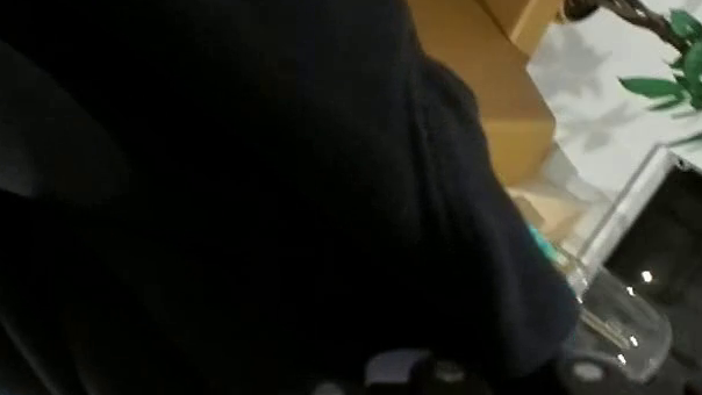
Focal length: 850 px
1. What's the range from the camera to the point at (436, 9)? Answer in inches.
58.4 inches.
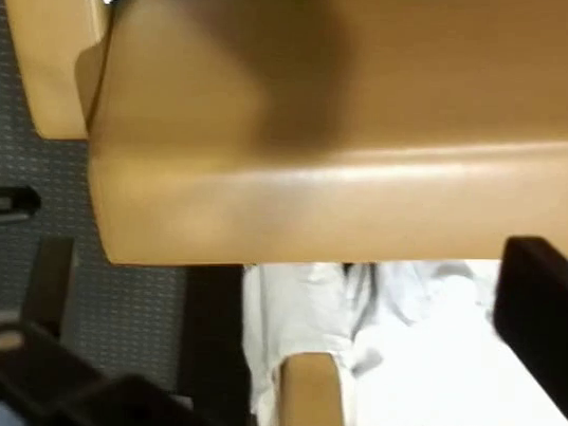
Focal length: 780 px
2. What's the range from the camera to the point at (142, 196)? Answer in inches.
28.1 inches.
